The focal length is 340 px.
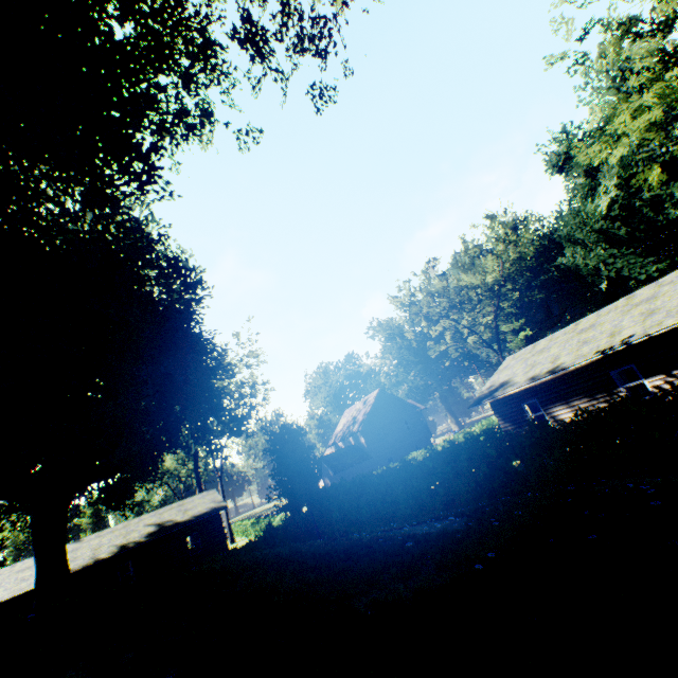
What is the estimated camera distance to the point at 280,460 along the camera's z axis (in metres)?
23.0

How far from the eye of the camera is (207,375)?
2853cm

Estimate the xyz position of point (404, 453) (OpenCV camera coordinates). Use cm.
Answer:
(868, 1532, 4519)

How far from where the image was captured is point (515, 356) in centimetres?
2431

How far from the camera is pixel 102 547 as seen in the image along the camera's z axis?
27.4m

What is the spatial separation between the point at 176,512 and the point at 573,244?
6000 centimetres

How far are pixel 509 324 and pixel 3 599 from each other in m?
68.0

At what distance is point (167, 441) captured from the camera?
31281 millimetres

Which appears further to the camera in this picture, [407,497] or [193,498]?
[193,498]

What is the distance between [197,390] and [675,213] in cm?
5635

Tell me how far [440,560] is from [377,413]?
147ft

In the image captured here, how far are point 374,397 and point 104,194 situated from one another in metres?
38.4

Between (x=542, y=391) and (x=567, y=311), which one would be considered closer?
(x=542, y=391)

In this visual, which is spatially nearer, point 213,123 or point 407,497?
point 213,123

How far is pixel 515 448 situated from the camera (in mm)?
10367

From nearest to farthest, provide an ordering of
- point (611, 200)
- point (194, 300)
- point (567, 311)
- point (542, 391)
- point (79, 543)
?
point (542, 391), point (194, 300), point (79, 543), point (611, 200), point (567, 311)

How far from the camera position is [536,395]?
19.1m

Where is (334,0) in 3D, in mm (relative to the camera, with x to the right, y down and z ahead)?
(-158, -11209, 11227)

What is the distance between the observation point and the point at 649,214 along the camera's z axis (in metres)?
42.6

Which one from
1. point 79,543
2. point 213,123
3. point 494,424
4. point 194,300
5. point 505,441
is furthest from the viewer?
point 494,424

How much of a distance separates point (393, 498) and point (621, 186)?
5145cm

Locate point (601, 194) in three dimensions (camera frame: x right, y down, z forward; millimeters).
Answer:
(35361, -19502, 45719)

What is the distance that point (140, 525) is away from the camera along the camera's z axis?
30031 millimetres
